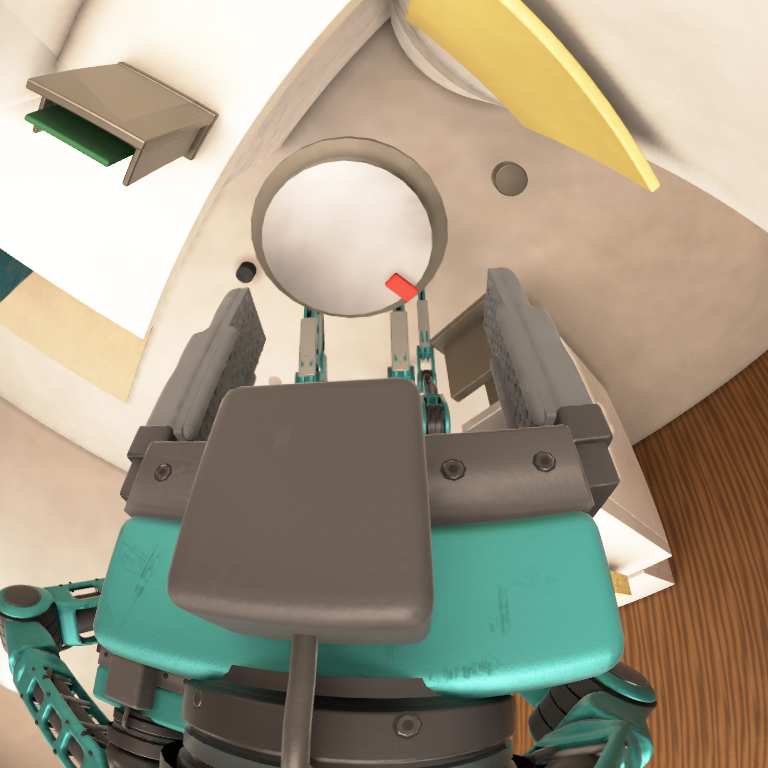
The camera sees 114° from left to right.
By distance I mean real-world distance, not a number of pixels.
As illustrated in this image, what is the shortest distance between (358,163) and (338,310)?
0.466 feet

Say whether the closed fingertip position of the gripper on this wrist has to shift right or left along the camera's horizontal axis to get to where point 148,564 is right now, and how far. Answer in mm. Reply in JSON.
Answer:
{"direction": "left", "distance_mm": 38}

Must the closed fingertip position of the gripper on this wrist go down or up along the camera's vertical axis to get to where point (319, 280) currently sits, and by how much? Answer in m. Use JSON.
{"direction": "up", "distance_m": 0.061}

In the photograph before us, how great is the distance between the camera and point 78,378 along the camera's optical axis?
1.764 meters

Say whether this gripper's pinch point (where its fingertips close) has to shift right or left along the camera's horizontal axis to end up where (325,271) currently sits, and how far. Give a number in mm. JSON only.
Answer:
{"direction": "left", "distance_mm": 46}

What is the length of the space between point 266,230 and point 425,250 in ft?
0.453

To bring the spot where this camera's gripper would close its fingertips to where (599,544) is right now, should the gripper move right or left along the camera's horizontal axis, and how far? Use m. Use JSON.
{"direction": "right", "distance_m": 0.043}

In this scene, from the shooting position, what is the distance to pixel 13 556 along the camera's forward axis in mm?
1494

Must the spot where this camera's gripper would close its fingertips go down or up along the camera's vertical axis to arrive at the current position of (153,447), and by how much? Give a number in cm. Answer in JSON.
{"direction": "down", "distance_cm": 4.7}

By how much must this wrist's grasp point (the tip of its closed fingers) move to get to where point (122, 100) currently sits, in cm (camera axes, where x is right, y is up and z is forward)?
(-17.5, 16.3, 1.8)

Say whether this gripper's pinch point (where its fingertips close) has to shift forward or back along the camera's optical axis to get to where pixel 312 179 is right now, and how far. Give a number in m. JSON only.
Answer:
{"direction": "forward", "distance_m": 0.119}

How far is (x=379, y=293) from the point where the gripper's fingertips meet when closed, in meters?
0.201

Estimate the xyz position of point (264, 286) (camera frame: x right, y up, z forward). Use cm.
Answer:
(-45.8, 37.3, 140.5)

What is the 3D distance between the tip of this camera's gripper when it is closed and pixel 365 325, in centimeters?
139.7

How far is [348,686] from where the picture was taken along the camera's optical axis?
41 mm

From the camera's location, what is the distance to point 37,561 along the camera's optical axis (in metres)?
1.609

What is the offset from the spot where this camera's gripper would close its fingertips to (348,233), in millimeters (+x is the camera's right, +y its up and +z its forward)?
(-24, 94, 153)

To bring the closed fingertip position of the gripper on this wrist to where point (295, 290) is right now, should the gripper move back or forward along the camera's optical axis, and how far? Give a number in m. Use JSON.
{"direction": "forward", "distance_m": 0.193}

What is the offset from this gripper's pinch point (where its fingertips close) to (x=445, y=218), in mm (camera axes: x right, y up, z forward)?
(60, 112, 159)

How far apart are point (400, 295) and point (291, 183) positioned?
5.43 inches
